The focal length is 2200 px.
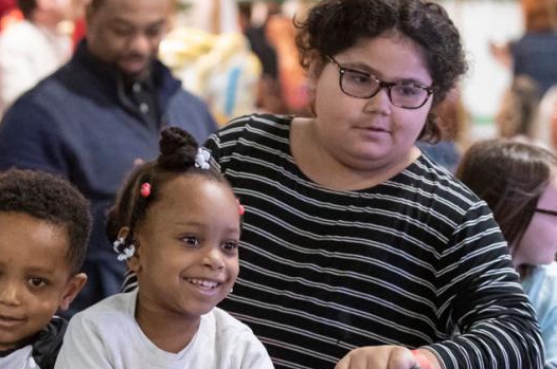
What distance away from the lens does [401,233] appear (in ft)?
12.5

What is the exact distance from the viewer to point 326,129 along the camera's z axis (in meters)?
3.92

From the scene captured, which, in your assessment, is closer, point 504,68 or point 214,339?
point 214,339

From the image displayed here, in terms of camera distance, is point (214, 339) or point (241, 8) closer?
point (214, 339)

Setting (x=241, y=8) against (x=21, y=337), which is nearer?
(x=21, y=337)

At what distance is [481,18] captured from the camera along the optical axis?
17382 millimetres

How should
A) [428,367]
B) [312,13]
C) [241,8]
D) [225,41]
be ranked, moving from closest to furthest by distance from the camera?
[428,367], [312,13], [225,41], [241,8]

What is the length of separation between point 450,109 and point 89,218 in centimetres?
159

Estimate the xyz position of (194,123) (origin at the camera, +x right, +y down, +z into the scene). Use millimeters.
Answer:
(-249, -181, 6499)

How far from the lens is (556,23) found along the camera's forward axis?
45.3 ft

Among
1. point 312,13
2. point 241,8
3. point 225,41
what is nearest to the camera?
point 312,13

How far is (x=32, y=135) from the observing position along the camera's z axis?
5.82 meters

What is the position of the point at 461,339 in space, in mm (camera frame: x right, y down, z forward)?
(289, 246, 3473)

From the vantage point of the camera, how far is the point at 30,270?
146 inches

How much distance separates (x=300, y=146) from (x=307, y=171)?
3.4 inches

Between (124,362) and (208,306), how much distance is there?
0.49ft

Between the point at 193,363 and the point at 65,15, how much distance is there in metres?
6.79

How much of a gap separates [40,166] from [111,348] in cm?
253

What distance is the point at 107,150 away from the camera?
597cm

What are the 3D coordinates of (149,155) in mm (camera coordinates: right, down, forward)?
(-355, -79, 6077)

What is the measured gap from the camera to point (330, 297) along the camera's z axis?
3.77 meters

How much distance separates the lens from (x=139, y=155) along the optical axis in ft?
19.8

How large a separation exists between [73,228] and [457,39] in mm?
773
